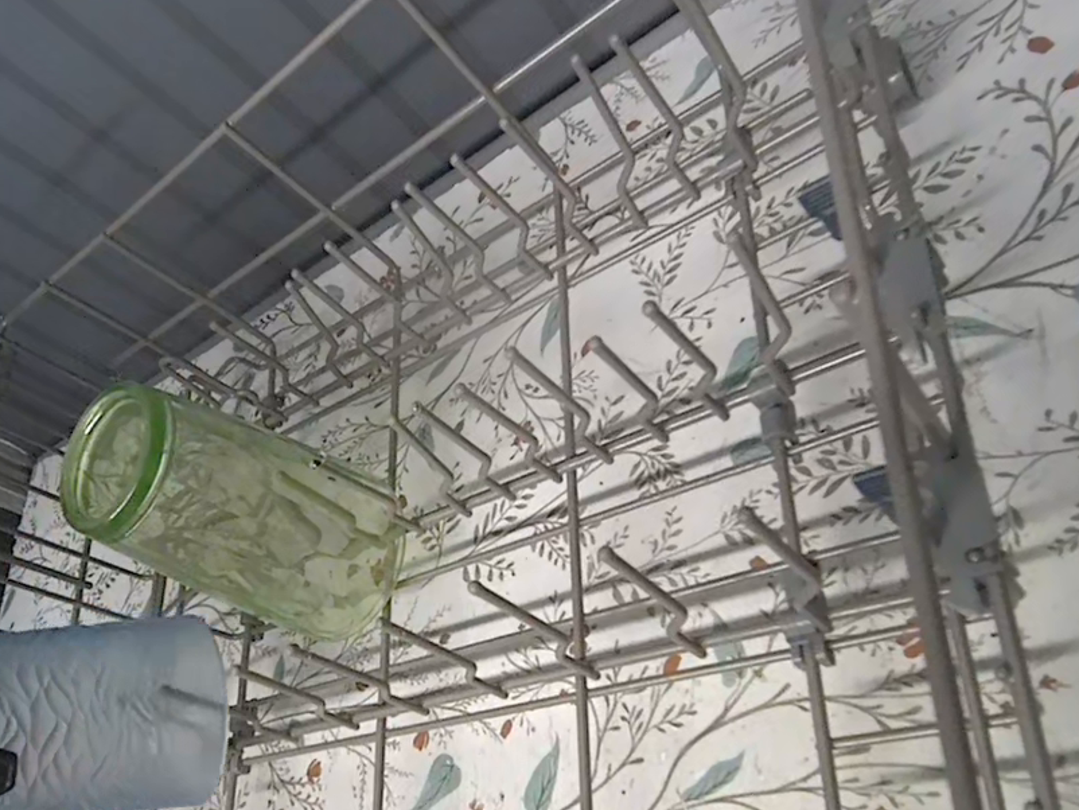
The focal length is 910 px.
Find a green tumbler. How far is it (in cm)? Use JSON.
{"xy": [233, 510], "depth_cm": 36.0}
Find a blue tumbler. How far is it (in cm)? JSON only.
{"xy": [51, 715], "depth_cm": 36.2}
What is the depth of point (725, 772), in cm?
33.9
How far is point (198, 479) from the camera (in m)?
0.348
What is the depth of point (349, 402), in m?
0.577
